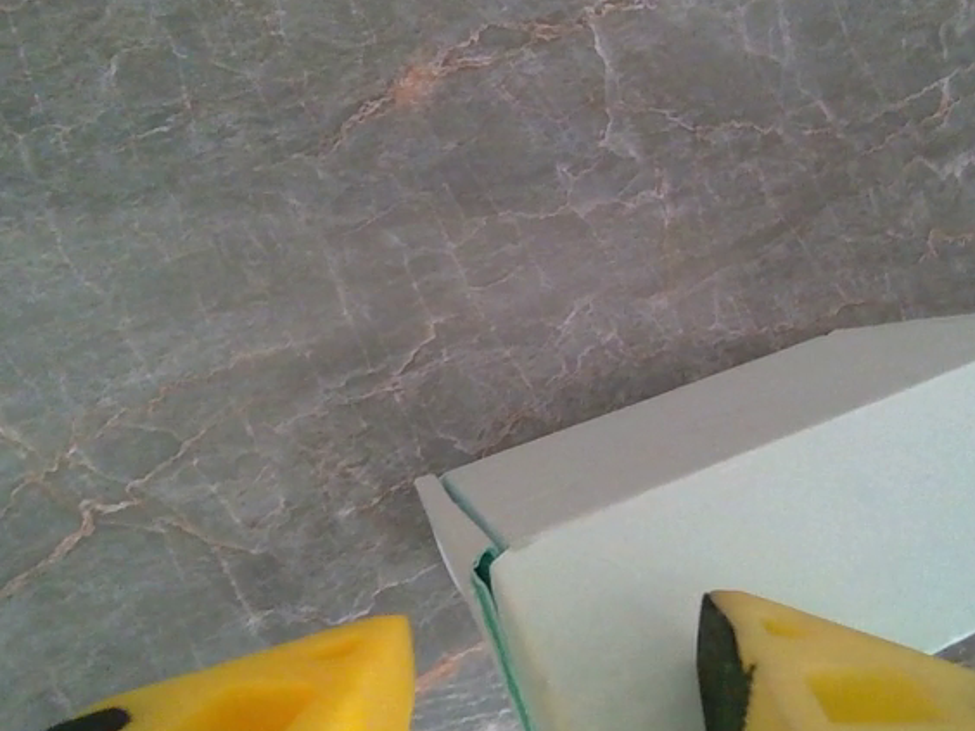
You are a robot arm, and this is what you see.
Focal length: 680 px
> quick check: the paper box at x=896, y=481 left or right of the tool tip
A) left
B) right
B
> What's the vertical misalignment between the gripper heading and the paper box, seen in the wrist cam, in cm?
up: 0.5 centimeters
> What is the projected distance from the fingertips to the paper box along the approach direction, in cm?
3.0 centimeters
